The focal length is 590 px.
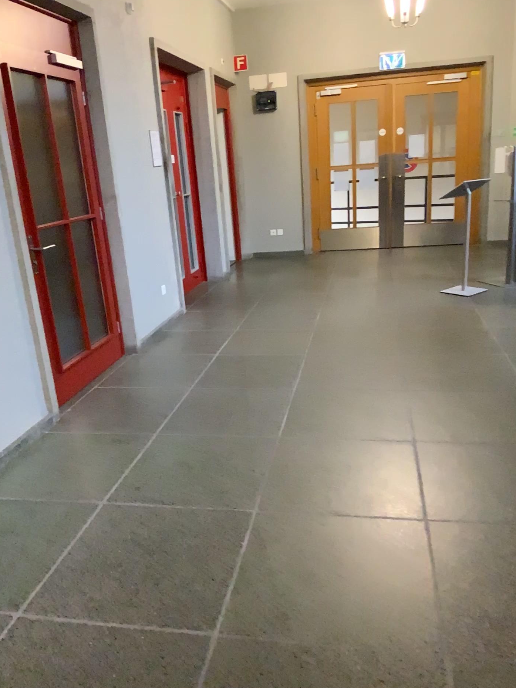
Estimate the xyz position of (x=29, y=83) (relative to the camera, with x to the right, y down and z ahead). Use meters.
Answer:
(-1.27, -1.45, 3.25)

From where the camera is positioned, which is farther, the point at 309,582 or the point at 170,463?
the point at 170,463

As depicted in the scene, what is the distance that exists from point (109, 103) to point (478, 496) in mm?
3659

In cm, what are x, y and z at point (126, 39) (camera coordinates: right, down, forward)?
(-103, -237, 455)

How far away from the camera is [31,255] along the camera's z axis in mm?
3221

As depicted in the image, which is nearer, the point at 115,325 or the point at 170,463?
the point at 170,463

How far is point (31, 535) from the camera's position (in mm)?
2401

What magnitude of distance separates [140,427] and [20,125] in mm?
1775

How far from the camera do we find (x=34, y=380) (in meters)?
3.26

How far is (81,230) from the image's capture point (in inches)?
157

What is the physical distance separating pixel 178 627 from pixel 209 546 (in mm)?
411

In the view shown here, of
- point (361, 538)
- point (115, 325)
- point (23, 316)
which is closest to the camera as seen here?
point (361, 538)

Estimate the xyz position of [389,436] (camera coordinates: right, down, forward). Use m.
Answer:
(0.68, 0.48, 3.05)

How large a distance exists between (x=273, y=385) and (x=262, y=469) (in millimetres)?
1063

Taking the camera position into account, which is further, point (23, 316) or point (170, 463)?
point (23, 316)

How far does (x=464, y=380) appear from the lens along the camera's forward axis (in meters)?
3.68

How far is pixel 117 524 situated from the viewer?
244 cm

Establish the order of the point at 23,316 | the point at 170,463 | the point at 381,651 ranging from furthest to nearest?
the point at 23,316 > the point at 170,463 > the point at 381,651

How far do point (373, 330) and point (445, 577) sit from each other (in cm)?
291

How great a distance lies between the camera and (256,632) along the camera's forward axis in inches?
72.4

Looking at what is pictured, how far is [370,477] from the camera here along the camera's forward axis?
2.67 m

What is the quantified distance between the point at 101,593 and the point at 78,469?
958 mm

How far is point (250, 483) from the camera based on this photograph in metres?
2.69
